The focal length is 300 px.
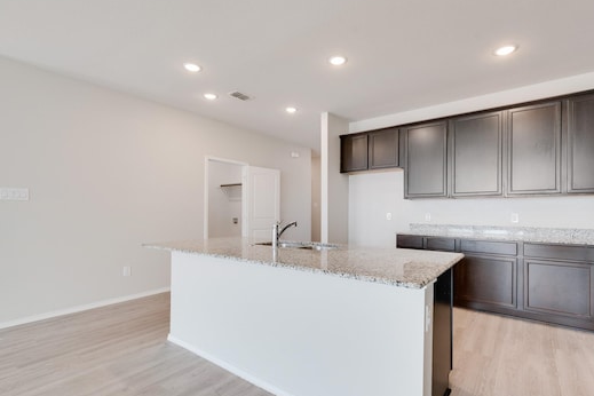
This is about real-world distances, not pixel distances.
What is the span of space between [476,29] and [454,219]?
2.33 metres

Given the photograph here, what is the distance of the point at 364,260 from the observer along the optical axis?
1.73 metres

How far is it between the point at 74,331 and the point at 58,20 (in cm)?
267

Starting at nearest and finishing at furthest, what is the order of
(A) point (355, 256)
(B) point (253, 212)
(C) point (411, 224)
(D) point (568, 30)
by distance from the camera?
(A) point (355, 256), (D) point (568, 30), (C) point (411, 224), (B) point (253, 212)

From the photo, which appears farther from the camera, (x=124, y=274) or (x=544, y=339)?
(x=124, y=274)

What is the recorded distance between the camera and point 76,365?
229 centimetres

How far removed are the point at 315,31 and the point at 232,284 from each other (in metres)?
2.06

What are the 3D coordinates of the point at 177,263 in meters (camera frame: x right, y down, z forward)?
(-1.04, 0.59, 2.71)

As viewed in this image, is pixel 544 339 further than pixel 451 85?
No

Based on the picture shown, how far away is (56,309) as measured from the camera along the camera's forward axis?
334cm

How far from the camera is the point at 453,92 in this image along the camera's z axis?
3.56 metres

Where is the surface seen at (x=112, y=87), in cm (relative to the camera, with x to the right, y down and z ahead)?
(-217, -130, 377)

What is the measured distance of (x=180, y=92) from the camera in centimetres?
384

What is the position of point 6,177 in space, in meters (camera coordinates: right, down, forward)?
(-2.81, -0.19, 3.10)

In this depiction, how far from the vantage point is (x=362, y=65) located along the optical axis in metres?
2.98

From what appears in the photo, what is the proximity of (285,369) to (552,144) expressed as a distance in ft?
11.2

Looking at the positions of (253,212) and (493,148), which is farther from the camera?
(253,212)

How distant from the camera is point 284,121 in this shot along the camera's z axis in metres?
4.96

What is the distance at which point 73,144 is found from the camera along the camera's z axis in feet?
11.6

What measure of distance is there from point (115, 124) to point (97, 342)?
8.29ft

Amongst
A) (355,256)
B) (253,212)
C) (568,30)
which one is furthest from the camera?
(253,212)

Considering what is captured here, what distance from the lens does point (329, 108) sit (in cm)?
422

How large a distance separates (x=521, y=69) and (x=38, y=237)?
521 centimetres
